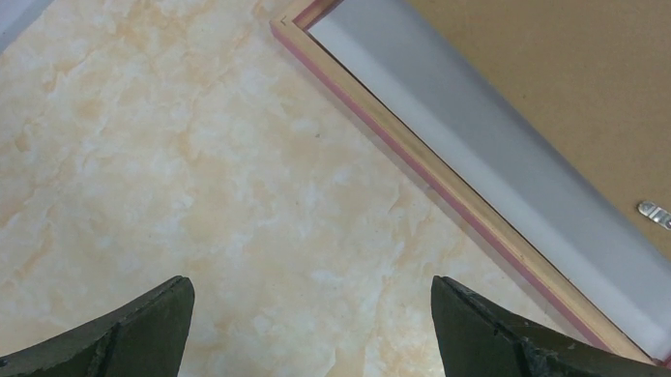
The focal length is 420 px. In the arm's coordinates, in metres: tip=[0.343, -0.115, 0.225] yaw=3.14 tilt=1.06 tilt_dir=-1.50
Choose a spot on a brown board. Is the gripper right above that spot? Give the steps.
Brown board: at (598, 65)
Going straight down, the gripper lands at: (344, 301)
Offset right in the image ≈ 0.150 m
Offset up in the image ≈ 0.125 m
Image right, in the arm's axes = (cos(yaw), sin(yaw)) = (cos(3.14), sin(3.14)) = (-1.000, 0.002)
Image up, in the arm's axes = (-sin(yaw), cos(yaw)) = (-0.002, -1.000)
Move = offset right × image right + offset up × image up = 0.150 × (-1.000, 0.002) + 0.125 × (-0.002, -1.000) = (-0.150, -0.125) m
Goal = tip + move = (0.343, -0.115) + (-0.150, -0.125) = (0.193, -0.240) m
Length of the move = √((-0.150)² + (-0.125)²) = 0.195 m
Lined up (within 0.02 m)? 0.195 ≥ 0.02, so no
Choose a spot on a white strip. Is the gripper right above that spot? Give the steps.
White strip: at (373, 33)
Going straight down, the gripper lands at: (344, 301)
Offset right in the image ≈ 0.031 m
Offset up in the image ≈ 0.241 m
Image right, in the arm's axes = (cos(yaw), sin(yaw)) = (cos(3.14), sin(3.14)) = (-1.000, 0.002)
Image up, in the arm's axes = (-sin(yaw), cos(yaw)) = (-0.002, -1.000)
Move = offset right × image right + offset up × image up = 0.031 × (-1.000, 0.002) + 0.241 × (-0.002, -1.000) = (-0.031, -0.241) m
Goal = tip + move = (0.343, -0.115) + (-0.031, -0.241) = (0.312, -0.356) m
Length of the move = √((-0.031)² + (-0.241)²) = 0.243 m
Lined up (within 0.02 m)? 0.243 ≥ 0.02, so no
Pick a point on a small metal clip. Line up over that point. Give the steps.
Small metal clip: at (652, 212)
Going straight down, the gripper lands at: (344, 301)
Offset right in the image ≈ 0.192 m
Offset up in the image ≈ 0.049 m
Image right, in the arm's axes = (cos(yaw), sin(yaw)) = (cos(3.14), sin(3.14)) = (-1.000, 0.002)
Image up, in the arm's axes = (-sin(yaw), cos(yaw)) = (-0.002, -1.000)
Move = offset right × image right + offset up × image up = 0.192 × (-1.000, 0.002) + 0.049 × (-0.002, -1.000) = (-0.192, -0.049) m
Goal = tip + move = (0.343, -0.115) + (-0.192, -0.049) = (0.151, -0.164) m
Length of the move = √((-0.192)² + (-0.049)²) = 0.198 m
Lined up to begin with (within 0.02 m)? 0.198 ≥ 0.02, so no
